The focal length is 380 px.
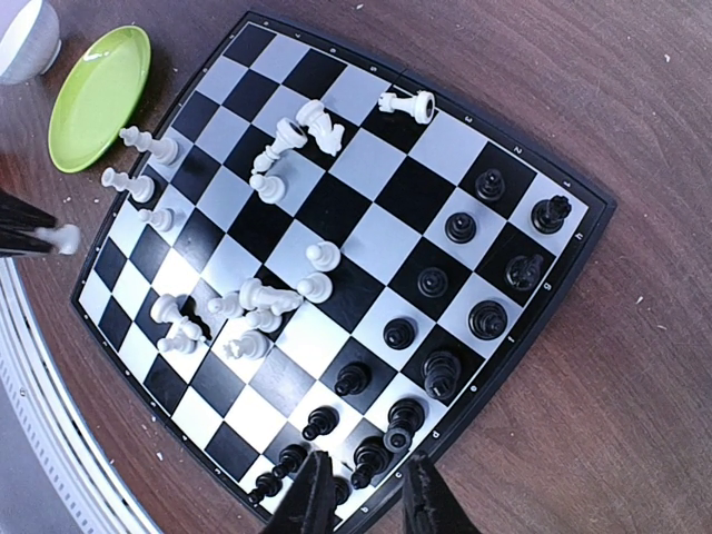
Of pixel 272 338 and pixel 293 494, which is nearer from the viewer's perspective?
pixel 293 494

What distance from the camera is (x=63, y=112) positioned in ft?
0.925

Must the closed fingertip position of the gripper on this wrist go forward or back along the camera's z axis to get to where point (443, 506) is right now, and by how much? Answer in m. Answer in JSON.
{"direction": "back", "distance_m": 0.028}

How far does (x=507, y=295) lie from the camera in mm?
179

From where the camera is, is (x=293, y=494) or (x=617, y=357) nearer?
(x=293, y=494)

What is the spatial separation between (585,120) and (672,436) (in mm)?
204

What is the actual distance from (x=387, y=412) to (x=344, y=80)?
0.189m

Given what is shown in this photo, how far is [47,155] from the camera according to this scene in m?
0.301

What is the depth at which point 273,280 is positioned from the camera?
0.207 m

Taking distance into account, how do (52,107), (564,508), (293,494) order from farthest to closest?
(52,107), (564,508), (293,494)

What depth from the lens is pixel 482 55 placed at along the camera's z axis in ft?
0.678

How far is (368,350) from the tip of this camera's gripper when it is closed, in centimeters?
10.0

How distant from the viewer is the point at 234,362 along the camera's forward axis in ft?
0.687

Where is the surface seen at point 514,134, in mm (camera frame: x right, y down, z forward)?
(82, -70, 184)

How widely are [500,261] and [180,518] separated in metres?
0.301

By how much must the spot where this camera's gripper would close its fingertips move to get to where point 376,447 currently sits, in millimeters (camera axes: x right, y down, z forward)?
(6, 41, 90)

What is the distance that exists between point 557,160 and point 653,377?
140mm

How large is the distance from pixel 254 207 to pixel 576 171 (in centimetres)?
18.2

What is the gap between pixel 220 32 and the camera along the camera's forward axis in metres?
0.255

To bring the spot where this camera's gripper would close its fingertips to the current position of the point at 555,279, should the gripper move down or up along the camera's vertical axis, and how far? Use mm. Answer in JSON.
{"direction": "up", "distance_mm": 47}

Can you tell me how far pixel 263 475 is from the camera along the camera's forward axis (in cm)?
19.9

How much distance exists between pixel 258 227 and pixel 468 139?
0.416ft

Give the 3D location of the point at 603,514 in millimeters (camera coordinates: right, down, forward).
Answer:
(152, 158, 167)

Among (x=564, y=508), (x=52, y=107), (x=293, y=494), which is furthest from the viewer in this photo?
(x=52, y=107)

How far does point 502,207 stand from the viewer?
183 millimetres

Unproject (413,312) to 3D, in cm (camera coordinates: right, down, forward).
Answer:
(2.6, 2.4, 18.8)

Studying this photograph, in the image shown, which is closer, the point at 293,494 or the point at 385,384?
the point at 293,494
